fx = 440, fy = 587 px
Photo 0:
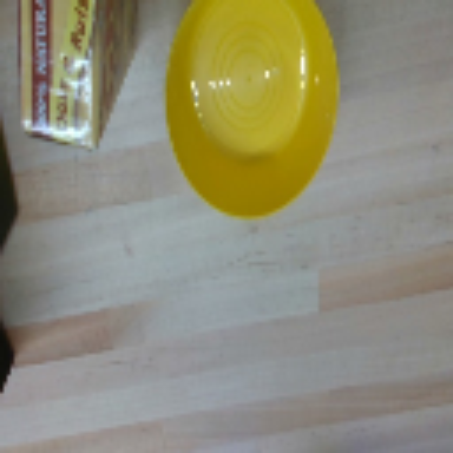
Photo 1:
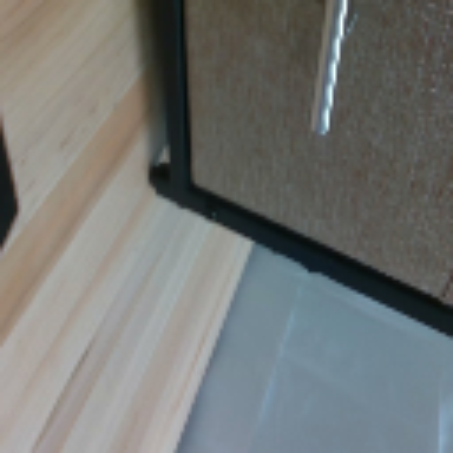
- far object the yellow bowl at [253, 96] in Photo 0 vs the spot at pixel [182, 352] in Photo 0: The spot at pixel [182, 352] in Photo 0.
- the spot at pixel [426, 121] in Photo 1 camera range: 0.244 metres.
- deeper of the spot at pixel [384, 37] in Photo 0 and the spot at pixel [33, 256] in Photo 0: The spot at pixel [33, 256] in Photo 0.
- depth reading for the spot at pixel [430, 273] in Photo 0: 0.410 metres.
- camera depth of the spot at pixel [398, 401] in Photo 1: 0.688 metres.
